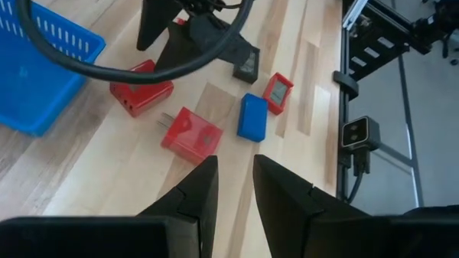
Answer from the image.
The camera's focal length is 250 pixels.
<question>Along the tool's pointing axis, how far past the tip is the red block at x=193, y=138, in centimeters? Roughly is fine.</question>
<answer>16 cm</answer>
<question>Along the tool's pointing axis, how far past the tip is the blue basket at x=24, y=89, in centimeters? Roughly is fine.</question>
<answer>15 cm</answer>
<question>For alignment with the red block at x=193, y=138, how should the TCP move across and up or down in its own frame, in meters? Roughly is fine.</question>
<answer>left 0.04 m, then down 0.06 m</answer>
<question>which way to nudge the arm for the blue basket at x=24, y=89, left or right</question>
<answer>left</answer>
